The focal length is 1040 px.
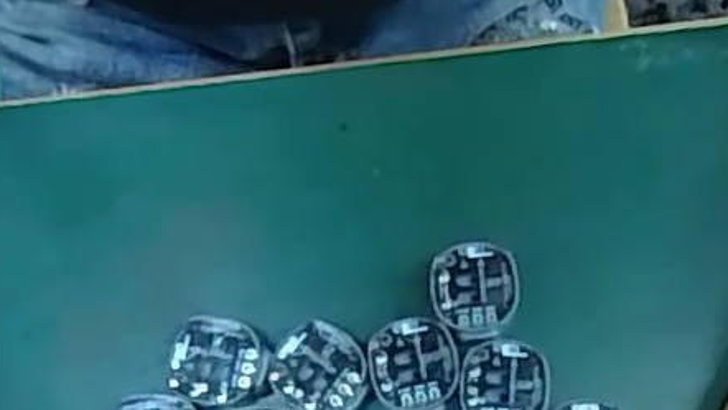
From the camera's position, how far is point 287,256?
0.313 meters

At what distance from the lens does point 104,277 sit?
32.1 cm

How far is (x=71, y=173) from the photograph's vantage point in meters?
0.336

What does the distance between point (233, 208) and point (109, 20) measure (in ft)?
0.818

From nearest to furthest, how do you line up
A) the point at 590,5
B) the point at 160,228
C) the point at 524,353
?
1. the point at 524,353
2. the point at 160,228
3. the point at 590,5

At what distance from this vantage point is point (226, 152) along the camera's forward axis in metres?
0.327

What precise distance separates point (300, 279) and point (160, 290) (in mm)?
42

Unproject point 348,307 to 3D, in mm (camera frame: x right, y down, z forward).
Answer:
(-4, 30, 304)

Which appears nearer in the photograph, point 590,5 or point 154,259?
point 154,259

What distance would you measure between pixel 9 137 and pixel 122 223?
53mm

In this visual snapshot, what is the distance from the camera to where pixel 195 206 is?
0.322 metres

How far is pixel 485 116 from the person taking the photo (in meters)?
0.319

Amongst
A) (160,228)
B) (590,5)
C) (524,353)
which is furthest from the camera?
(590,5)

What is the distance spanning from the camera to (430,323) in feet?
0.975

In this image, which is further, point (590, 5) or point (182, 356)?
point (590, 5)

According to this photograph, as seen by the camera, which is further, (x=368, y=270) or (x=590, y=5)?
(x=590, y=5)

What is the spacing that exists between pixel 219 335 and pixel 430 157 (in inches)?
3.22

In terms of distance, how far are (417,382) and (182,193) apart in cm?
9.4

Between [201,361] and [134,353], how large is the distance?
23mm

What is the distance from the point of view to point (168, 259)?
317 millimetres

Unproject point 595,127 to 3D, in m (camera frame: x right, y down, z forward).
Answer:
(0.071, -0.024, 0.318)

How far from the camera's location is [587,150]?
31.5 cm

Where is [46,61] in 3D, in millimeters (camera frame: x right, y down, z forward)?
(-155, -70, 530)
